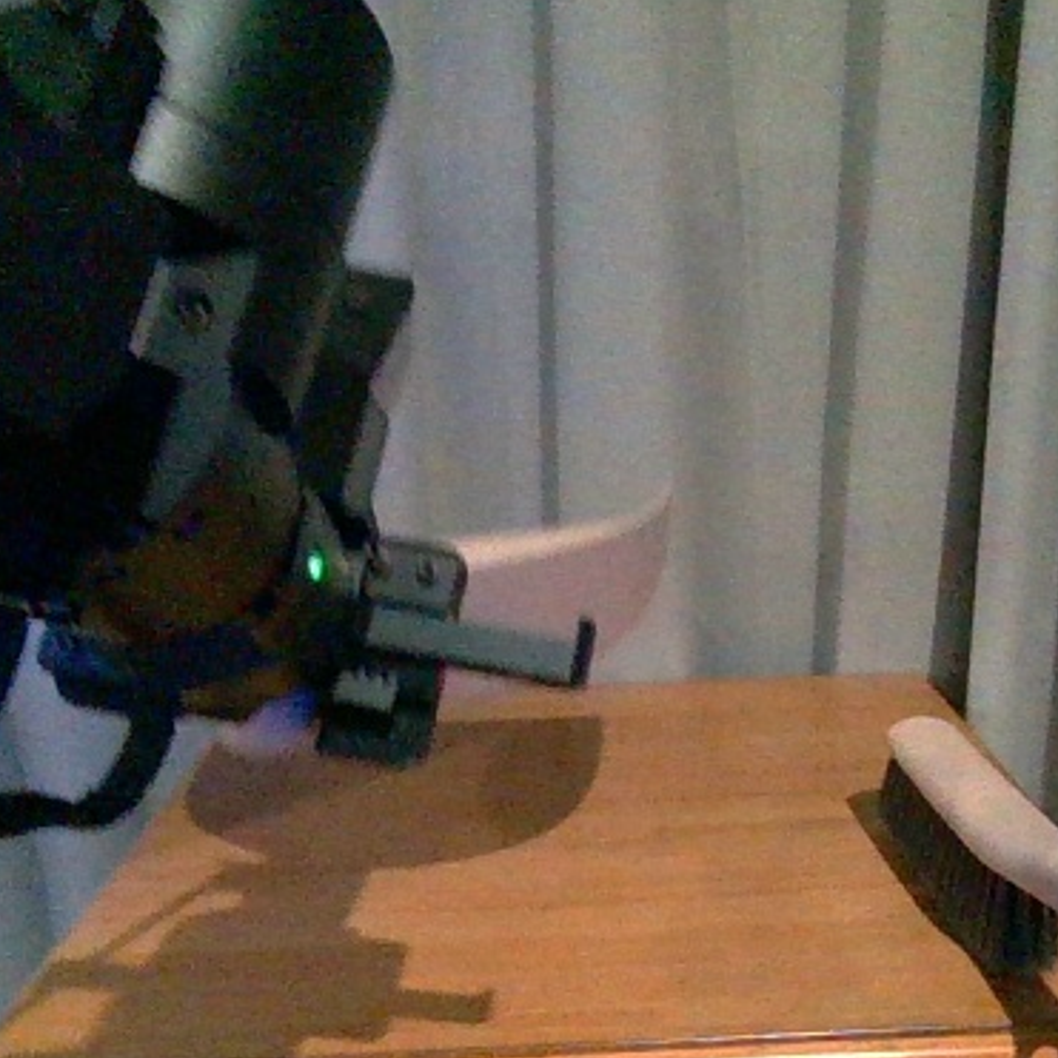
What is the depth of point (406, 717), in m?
0.289
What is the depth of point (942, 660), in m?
0.770
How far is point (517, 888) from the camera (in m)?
0.484
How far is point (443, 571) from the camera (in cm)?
29.0
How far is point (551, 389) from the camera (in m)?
0.752
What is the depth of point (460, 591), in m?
0.301
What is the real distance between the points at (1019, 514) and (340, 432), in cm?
62.2
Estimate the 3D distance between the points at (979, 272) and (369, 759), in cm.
54.0
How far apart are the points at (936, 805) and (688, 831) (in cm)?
13.7
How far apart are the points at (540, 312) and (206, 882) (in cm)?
42.2
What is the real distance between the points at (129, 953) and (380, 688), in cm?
28.8
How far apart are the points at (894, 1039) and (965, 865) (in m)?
0.093
